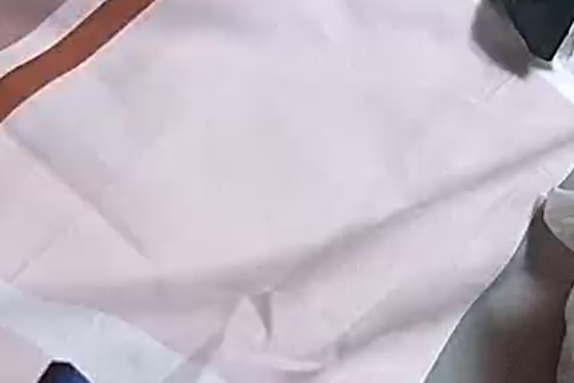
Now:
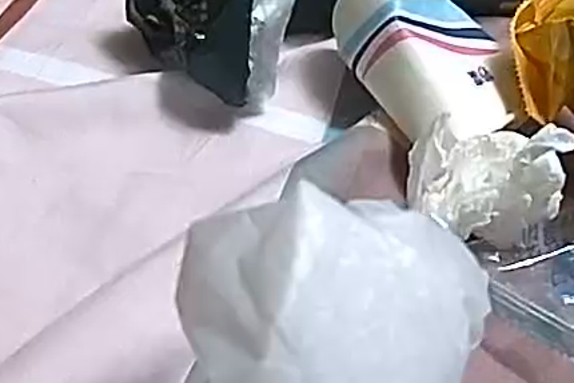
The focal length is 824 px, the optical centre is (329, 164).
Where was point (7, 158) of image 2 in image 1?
[334, 35]
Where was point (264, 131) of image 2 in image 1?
[553, 89]
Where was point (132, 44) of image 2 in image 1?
out of view
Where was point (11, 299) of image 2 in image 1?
[323, 184]
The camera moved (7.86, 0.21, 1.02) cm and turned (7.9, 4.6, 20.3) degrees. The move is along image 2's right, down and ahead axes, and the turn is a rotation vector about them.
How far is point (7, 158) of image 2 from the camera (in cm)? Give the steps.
Match in image 1: (334, 35)
Lens distortion: too large to triangulate
Depth ≈ 25.7 cm
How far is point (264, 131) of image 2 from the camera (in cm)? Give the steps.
Match in image 1: (553, 89)
Lens distortion: too large to triangulate
Depth ≈ 30.8 cm
